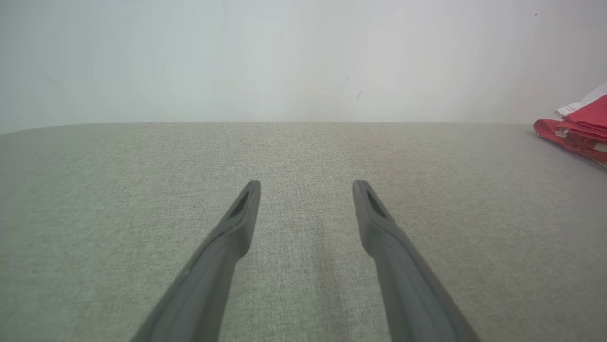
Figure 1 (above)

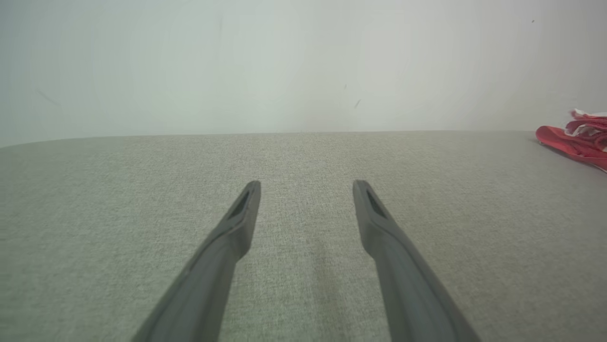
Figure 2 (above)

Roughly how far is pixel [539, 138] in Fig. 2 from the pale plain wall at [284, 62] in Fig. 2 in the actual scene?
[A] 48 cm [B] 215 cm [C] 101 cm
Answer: A
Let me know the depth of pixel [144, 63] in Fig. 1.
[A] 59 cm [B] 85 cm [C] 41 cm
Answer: C
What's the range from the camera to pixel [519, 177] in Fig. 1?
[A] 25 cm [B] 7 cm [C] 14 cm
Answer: A
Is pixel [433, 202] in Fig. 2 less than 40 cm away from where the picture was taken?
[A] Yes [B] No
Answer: A
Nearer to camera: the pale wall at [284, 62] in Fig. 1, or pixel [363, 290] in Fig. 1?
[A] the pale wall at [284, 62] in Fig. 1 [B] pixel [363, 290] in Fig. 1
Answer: B
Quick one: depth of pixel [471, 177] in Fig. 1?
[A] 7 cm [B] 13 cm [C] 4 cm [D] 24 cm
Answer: D
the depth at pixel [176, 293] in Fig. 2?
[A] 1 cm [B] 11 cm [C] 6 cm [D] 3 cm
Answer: C
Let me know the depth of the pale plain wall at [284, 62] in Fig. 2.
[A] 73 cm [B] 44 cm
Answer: B
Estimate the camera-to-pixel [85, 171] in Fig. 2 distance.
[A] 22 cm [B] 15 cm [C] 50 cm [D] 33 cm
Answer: A
